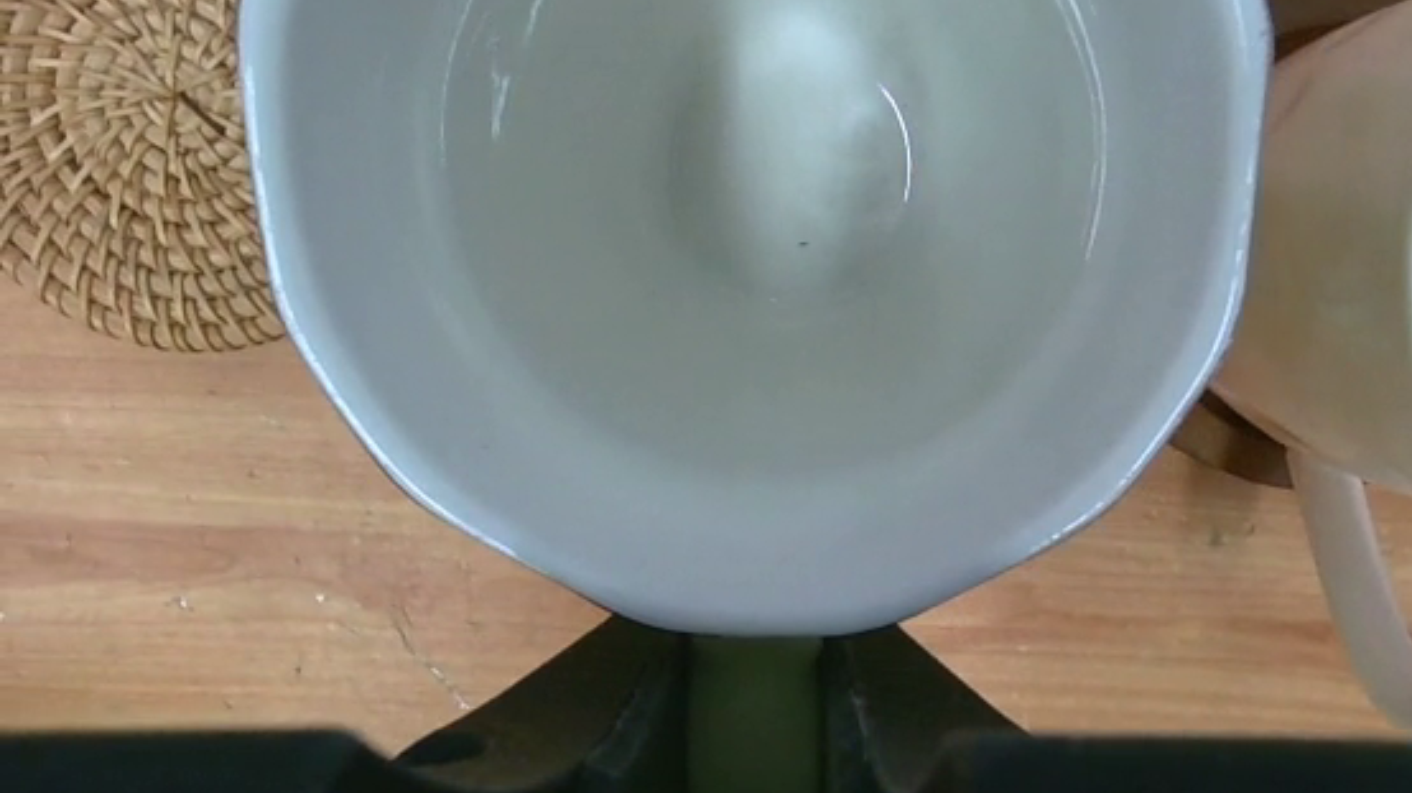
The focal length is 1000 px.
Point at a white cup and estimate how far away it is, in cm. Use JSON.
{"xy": [755, 202], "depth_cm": 11.0}
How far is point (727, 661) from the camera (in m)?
0.10
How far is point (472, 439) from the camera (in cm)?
8.5
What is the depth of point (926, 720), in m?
0.08
